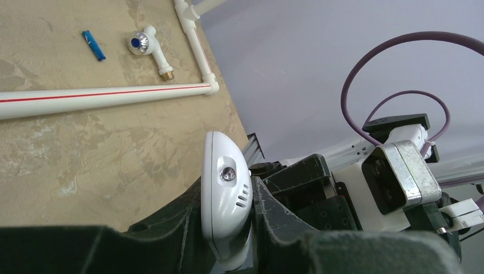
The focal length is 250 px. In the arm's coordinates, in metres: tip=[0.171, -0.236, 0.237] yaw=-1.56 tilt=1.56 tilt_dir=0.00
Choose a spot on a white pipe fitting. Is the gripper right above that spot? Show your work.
White pipe fitting: pixel (141, 42)
Where the gripper would land: (34, 240)
Error right in the image ≈ -0.017 m, after correcting for the viewing angle (in raw pixels, the point is right of the landing spot)
Error up in the image ≈ 0.310 m
Image right, in the arm's axes = (cos(yaw), sin(yaw)) = (cos(-1.56), sin(-1.56)) = (0.011, -1.000)
Image up, in the arm's axes = (-sin(yaw), cos(yaw)) = (1.000, 0.011)
Move = error right * image right + error up * image up = -0.017 * (0.011, -1.000) + 0.310 * (1.000, 0.011) = (0.310, 0.020) m
Goal = tip + move = (0.171, -0.236) + (0.310, 0.020) = (0.481, -0.216) m
Length of the move = sqrt(0.310^2 + 0.020^2) = 0.311 m
Lined up (within 0.02 m)? 0.311 >= 0.02, so no
